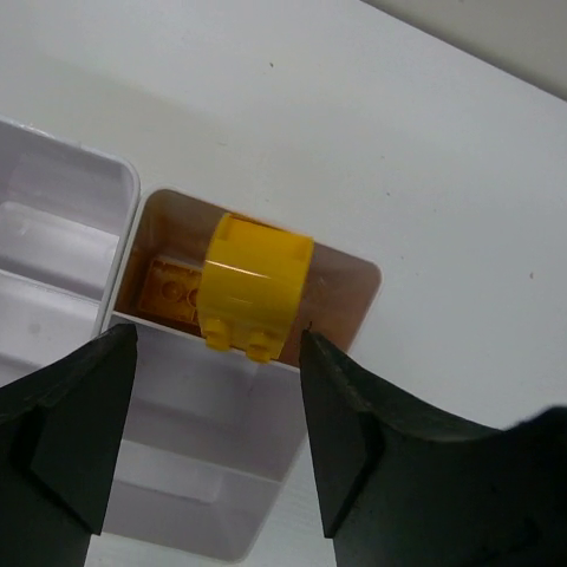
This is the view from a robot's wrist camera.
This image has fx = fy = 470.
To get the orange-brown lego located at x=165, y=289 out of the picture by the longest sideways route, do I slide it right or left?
right
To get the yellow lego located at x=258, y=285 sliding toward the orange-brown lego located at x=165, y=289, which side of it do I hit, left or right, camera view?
right
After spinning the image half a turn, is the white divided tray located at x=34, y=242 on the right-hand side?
yes
